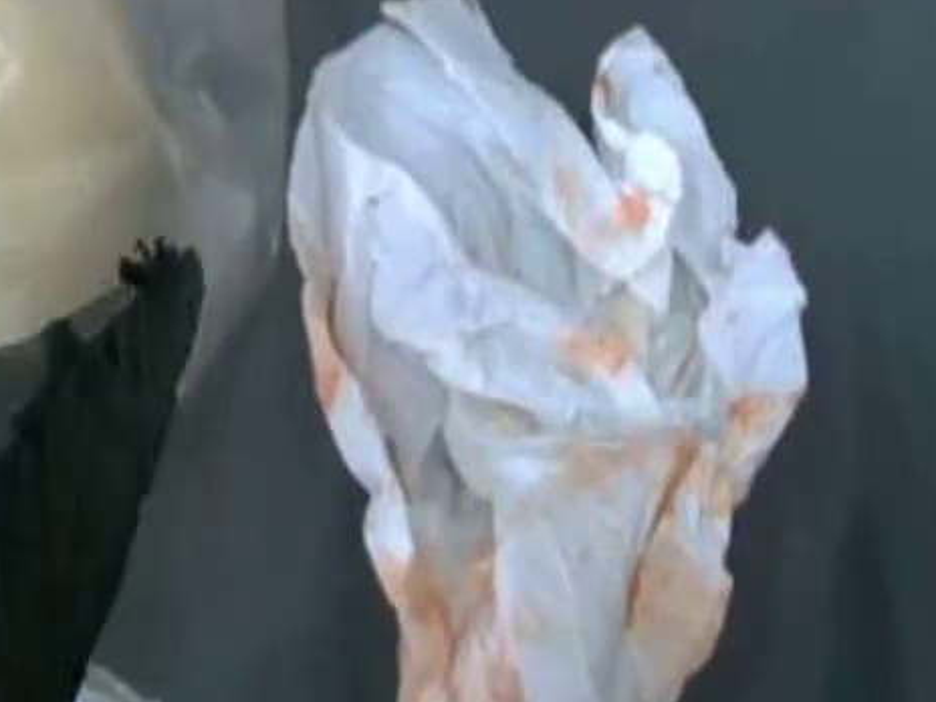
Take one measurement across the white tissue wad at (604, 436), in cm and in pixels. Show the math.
Physical span ≈ 6.0 cm
Opposite edges: (355, 476), (795, 406)
Span in the image = √((795 − 355)² + (476 − 406)²) = 446 px
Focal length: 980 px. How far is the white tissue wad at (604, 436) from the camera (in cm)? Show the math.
Depth = focal length × physical span / span in the image = 980 × 6.0 / 446 = 13.2 cm
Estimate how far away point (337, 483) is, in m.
0.15
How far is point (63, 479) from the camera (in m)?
0.09
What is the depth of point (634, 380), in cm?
13.8
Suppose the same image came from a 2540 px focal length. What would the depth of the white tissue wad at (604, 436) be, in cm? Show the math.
Depth = focal length × physical span / span in the image = 2540 × 6.0 / 446 = 34.2 cm
